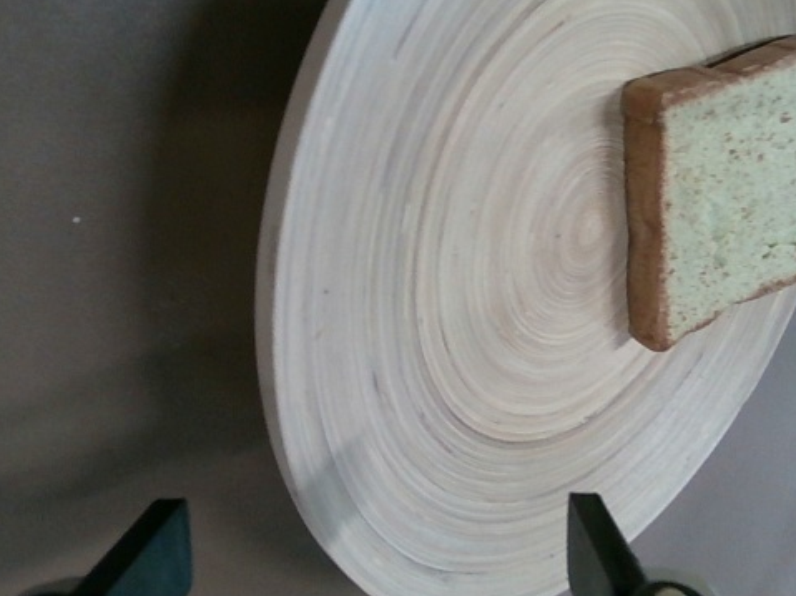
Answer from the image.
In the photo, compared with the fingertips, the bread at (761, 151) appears higher.
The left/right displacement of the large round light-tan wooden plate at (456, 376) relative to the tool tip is 2.2 centimetres to the right.
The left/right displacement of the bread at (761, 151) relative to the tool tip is 14.5 centimetres to the right.
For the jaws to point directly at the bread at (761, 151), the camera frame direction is up.
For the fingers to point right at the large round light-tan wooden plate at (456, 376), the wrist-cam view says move up.
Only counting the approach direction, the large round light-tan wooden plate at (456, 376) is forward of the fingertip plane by 5.8 centimetres.
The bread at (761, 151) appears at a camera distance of 25.5 centimetres.
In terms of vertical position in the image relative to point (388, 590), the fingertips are further up.
